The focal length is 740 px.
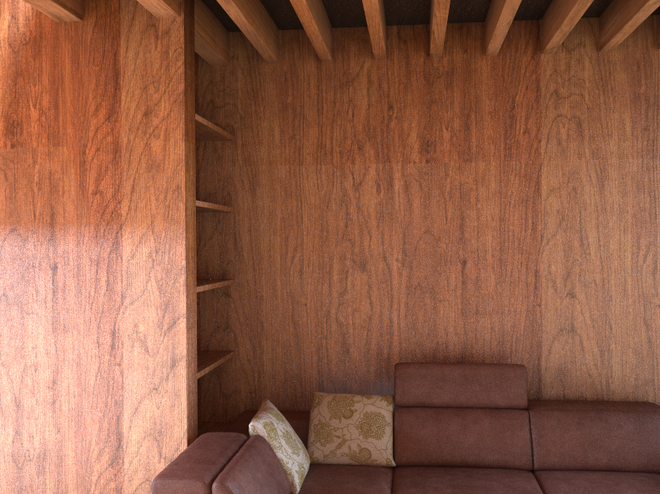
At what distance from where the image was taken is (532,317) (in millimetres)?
3739

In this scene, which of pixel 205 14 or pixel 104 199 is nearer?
pixel 104 199

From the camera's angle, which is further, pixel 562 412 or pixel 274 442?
pixel 562 412

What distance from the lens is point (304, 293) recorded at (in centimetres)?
387

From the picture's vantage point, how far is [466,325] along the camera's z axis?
12.4 feet

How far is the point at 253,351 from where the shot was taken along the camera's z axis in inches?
154

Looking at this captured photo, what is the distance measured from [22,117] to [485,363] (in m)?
2.39

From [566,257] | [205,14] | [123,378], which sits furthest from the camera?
[566,257]

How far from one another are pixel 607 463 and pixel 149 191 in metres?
2.35

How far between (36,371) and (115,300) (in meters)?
0.47

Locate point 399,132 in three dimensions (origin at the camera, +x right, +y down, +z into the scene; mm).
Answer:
(356, -592, 3807)

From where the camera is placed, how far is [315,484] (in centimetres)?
316

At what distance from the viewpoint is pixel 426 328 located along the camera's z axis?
3.80m

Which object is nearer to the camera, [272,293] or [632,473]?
[632,473]

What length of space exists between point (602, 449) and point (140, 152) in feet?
7.95

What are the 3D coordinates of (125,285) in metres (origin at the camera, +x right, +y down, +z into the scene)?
(-0.86, 0.16, 3.10)

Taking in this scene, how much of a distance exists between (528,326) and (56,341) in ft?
7.38

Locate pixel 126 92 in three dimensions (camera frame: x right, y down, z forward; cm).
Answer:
(-85, -65, 310)

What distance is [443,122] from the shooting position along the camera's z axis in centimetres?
378

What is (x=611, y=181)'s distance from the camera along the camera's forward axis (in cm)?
369

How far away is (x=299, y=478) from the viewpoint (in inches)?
123

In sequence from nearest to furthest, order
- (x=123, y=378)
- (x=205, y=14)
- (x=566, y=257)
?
(x=123, y=378) < (x=205, y=14) < (x=566, y=257)

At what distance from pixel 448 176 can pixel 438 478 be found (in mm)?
1488
